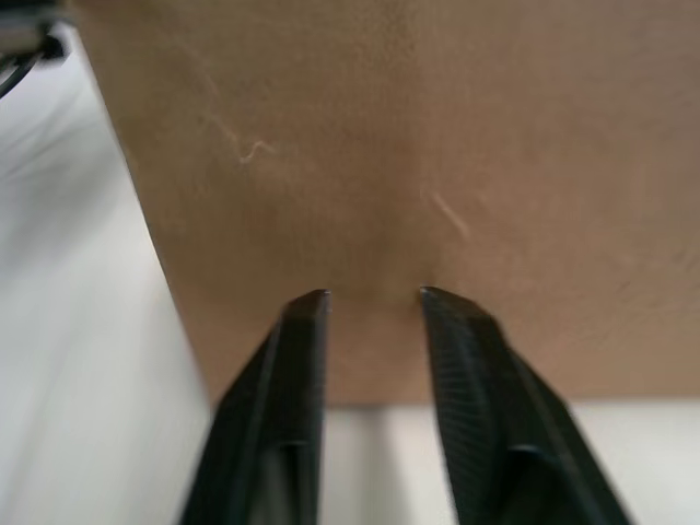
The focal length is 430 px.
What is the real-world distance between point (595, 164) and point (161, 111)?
81mm

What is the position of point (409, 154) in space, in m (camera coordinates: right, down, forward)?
(0.012, -0.020, 0.080)

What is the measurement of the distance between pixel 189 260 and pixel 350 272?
0.119 ft

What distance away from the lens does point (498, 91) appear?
0.073m

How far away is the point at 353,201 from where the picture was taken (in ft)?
0.282

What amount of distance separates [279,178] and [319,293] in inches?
0.95

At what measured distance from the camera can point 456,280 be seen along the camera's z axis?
98 mm

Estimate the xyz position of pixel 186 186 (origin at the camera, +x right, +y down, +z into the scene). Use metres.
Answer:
(-0.031, -0.015, 0.086)

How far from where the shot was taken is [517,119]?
75mm

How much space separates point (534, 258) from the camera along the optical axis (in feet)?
0.304

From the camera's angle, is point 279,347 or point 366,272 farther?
point 366,272

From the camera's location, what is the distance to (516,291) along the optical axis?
10.0cm

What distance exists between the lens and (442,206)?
0.281ft

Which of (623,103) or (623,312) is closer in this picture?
(623,103)

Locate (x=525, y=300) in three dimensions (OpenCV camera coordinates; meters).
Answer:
(0.043, 0.009, 0.101)

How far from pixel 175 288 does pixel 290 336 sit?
1.70 inches

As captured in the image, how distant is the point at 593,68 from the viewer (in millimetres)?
71

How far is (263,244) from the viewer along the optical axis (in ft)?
0.306

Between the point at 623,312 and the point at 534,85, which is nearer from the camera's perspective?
the point at 534,85

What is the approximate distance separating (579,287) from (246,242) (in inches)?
2.96

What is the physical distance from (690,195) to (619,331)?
0.129 feet
